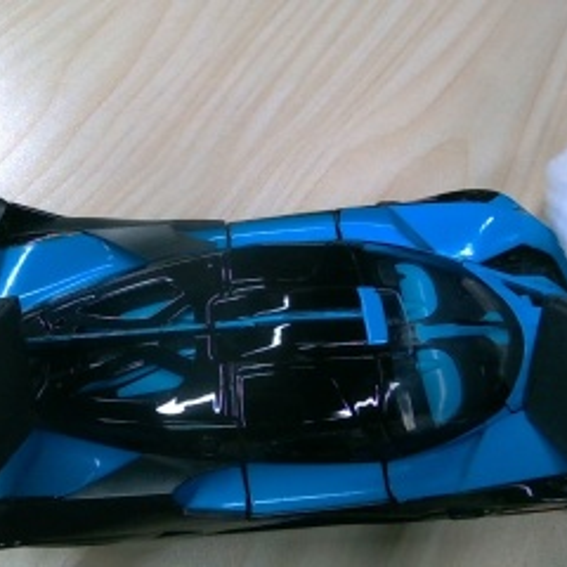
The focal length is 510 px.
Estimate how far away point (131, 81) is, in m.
0.18
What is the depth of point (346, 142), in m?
0.16
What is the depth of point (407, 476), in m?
0.09
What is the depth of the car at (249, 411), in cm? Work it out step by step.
True size ≈ 5.9 cm
Edges: (237, 223), (257, 527)
Size in pixels = √((257 − 237)² + (527 − 223)²) = 305 px
Distance from the camera = focal length × true size ÷ size in pixels = 510 × 5.9 ÷ 305 = 9.9 cm
